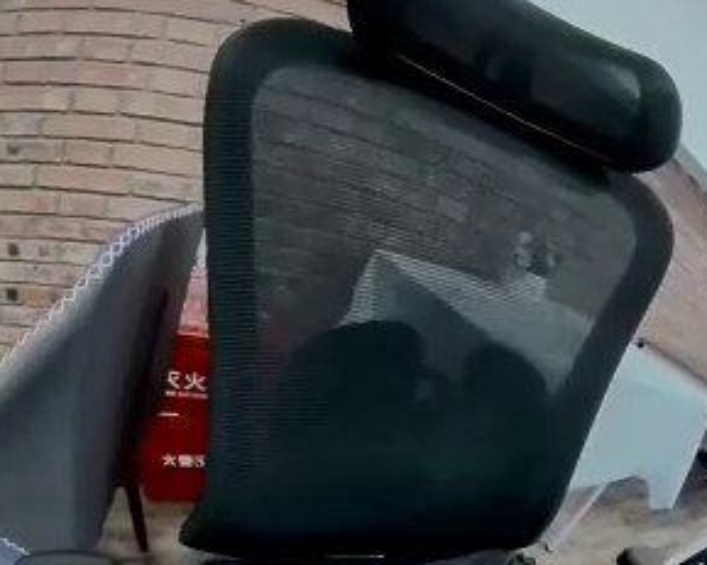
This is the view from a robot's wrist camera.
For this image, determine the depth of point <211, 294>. 29.9 centimetres
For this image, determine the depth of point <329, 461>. 32.8 centimetres
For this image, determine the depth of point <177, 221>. 36.0 centimetres
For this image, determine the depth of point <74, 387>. 23.5 centimetres
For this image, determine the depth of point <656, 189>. 110.9 centimetres
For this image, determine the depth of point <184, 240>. 40.7 centimetres
